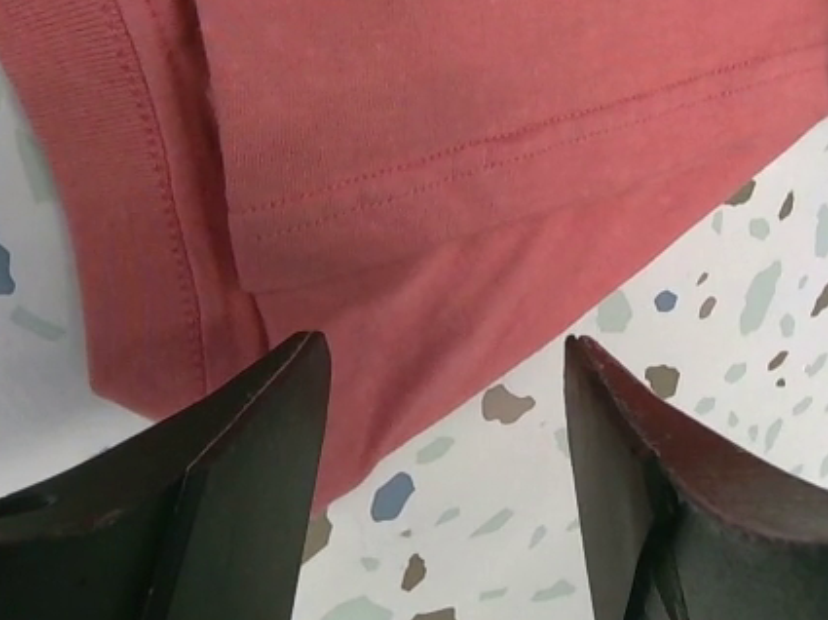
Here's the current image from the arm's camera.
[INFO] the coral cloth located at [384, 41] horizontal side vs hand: left
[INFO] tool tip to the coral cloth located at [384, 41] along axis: 54 mm
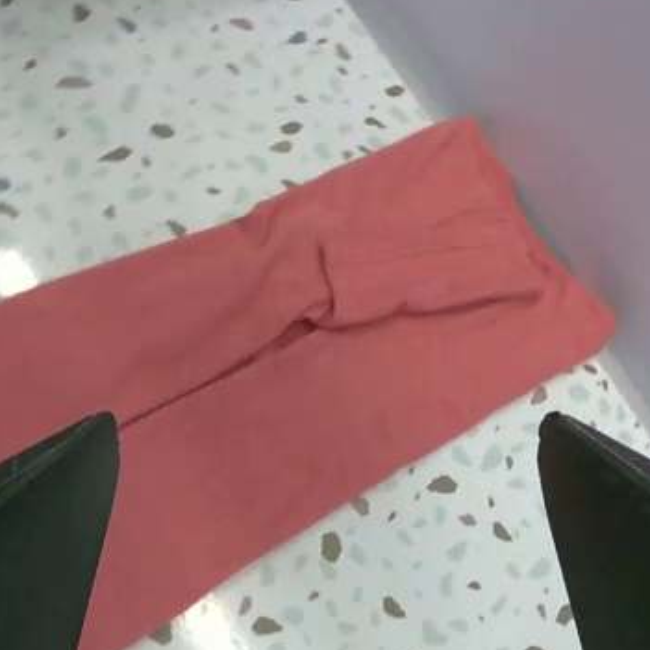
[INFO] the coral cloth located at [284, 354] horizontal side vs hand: left
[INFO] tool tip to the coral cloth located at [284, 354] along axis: 267 mm
